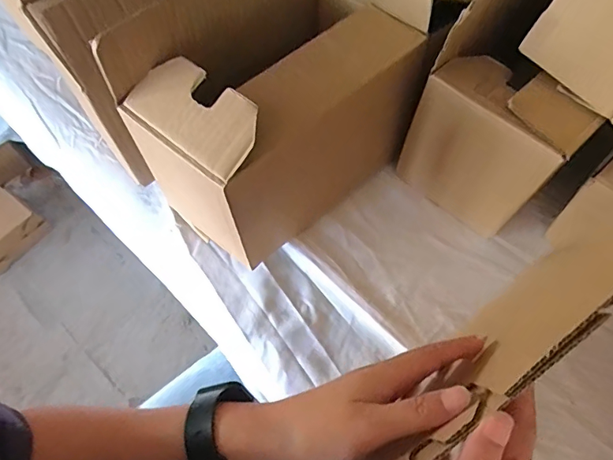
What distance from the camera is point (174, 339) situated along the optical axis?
1081 mm

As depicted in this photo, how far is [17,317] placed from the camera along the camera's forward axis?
3.658 ft

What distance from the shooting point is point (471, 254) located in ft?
1.66

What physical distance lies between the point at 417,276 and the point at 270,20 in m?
0.30

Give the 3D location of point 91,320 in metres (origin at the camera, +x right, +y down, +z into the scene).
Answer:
(-0.515, 0.218, 1.086)

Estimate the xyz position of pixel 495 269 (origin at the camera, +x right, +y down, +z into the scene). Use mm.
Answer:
(205, 43, 498)

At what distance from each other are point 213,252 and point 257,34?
0.23 metres

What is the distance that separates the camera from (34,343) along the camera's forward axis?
3.586 ft

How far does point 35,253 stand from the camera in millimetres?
1157

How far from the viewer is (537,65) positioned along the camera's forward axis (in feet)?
1.28

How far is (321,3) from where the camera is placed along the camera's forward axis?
477 mm

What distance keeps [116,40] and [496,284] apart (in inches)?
16.80

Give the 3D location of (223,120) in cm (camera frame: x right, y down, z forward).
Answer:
(-6.3, -8.3, 34.6)

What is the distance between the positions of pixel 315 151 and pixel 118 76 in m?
0.17

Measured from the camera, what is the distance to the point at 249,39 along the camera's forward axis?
460mm

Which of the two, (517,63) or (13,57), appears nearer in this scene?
(517,63)

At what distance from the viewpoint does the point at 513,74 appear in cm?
40.6

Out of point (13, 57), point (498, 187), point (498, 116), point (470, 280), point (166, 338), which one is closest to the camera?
point (498, 116)

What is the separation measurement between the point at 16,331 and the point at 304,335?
0.97m

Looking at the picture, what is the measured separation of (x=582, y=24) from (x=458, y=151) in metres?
0.14

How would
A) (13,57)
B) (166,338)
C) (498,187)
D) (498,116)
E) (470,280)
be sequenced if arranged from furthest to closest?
1. (166,338)
2. (13,57)
3. (470,280)
4. (498,187)
5. (498,116)

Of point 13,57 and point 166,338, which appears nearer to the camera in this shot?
point 13,57

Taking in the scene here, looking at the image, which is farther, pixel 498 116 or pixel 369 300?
pixel 369 300
